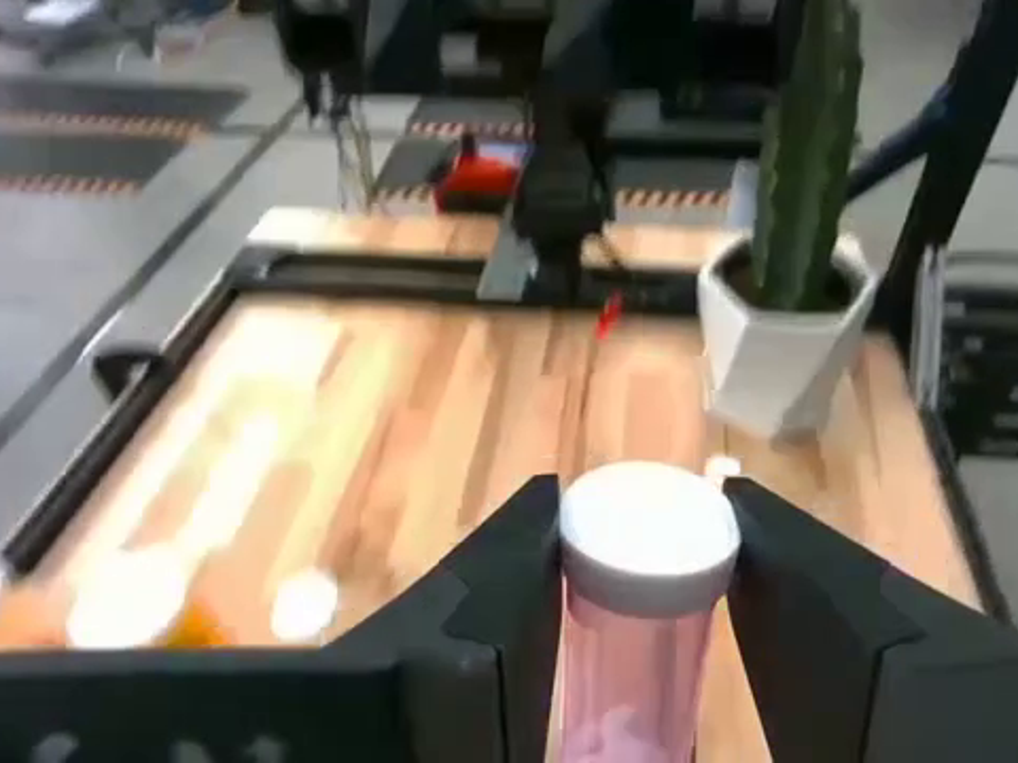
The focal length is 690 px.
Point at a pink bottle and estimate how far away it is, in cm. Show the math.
Pixel: (647, 516)
Endpoints: (567, 612), (711, 612)
Apparent span = 711 - 567 = 144 px
Actual span ≈ 1.9 cm
Distance = focal length × actual span / apparent span = 690 × 1.9 / 144 = 9.1 cm
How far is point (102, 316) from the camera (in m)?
2.063
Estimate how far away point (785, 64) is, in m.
0.231
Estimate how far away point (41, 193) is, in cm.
254.9
